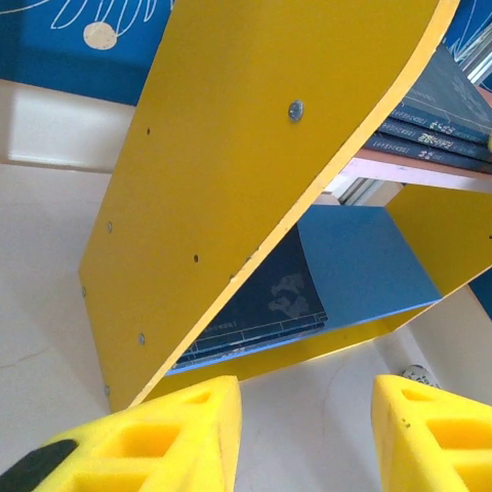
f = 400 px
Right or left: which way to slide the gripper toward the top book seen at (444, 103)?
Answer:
right
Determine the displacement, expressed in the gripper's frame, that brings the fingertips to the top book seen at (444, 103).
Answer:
8.4 cm right; 4.5 cm up; 18.6 cm forward
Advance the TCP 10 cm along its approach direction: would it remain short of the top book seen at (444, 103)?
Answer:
yes
